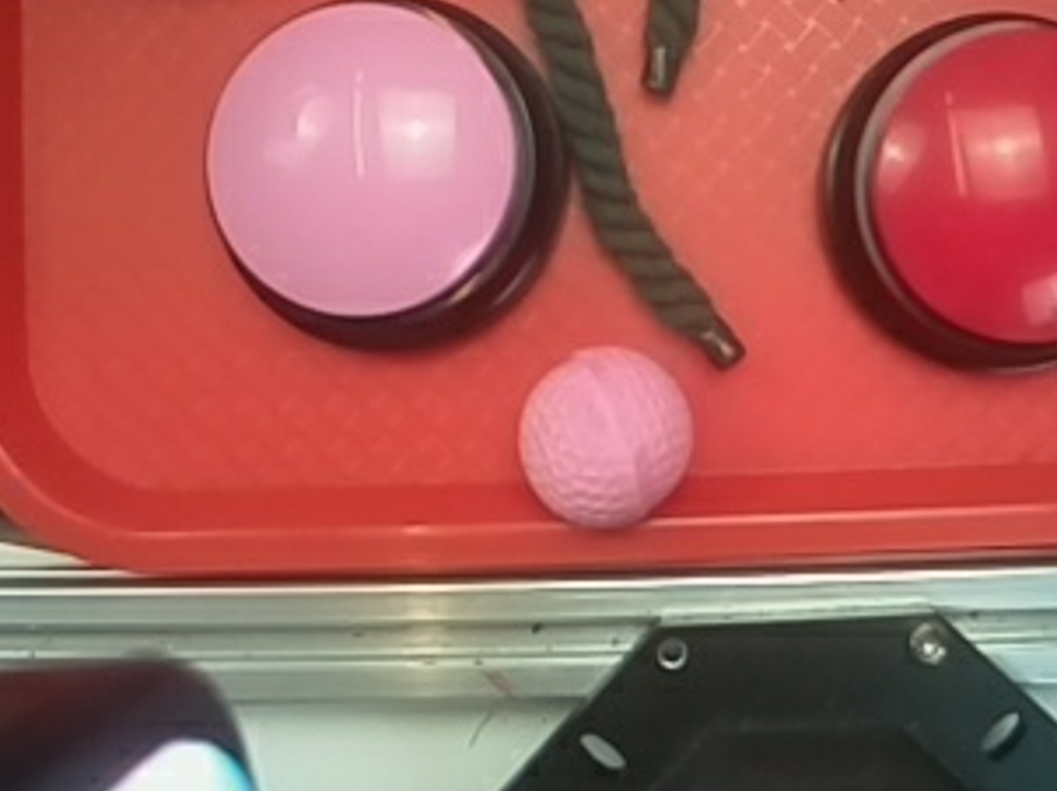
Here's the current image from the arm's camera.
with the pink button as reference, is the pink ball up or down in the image Down.
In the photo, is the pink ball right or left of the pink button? Right.
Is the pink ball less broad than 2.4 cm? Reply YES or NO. NO.
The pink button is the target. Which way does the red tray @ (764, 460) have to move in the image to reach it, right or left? Left.
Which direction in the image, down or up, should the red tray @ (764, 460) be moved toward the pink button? Up.
